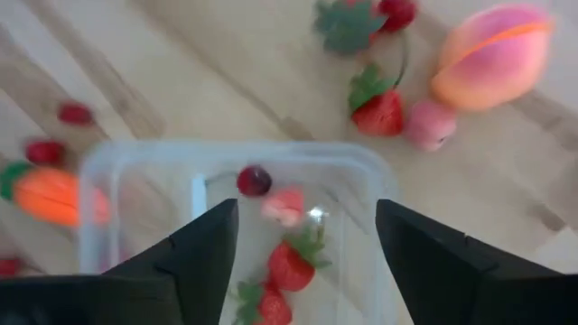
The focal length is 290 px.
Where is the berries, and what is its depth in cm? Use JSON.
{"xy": [288, 262], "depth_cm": 21.1}
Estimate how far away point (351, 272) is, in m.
0.211
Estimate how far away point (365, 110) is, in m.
0.185
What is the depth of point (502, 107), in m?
0.189
